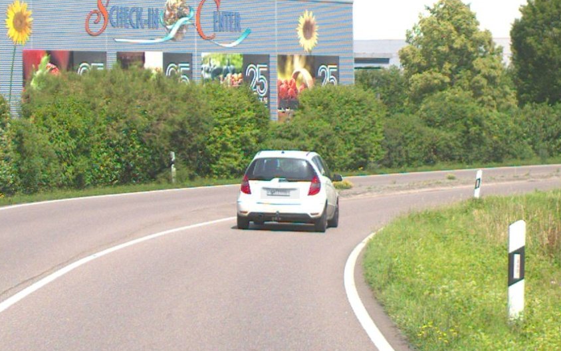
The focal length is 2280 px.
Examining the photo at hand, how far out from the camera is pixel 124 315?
21697mm

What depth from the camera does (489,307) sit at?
19784 mm

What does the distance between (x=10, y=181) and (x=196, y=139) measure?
14.7 metres

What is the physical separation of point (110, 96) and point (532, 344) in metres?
48.7

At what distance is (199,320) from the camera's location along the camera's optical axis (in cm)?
2102

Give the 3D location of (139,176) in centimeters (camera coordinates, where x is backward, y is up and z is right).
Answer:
(-6586, -2, -408)

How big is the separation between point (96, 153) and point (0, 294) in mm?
38187

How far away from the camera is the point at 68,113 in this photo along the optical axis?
61.9 metres

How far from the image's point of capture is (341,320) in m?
21.5

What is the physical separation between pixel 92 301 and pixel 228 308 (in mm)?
1570

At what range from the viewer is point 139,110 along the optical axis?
65.3 meters

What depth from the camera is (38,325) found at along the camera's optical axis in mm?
20364

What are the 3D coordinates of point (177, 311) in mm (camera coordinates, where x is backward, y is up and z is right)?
(-22477, -1337, -1016)

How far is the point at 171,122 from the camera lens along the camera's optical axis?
67.2 metres

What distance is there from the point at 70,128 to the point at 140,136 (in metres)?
4.00

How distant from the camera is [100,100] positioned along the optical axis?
63.0 meters

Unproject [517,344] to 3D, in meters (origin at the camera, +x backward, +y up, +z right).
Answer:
(-16.08, -1.18, 1.66)

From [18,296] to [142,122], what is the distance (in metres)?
41.2
